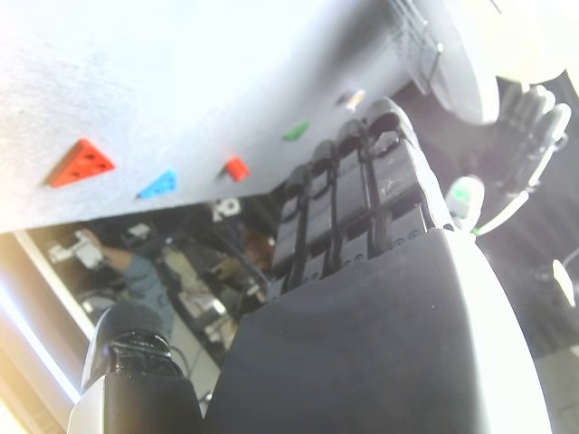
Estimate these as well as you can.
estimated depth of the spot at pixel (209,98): 295 mm
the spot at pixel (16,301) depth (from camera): 441 mm
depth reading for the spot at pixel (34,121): 186 mm
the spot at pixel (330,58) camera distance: 399 mm
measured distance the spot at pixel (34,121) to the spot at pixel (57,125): 16 mm
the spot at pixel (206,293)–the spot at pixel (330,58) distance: 2118 mm
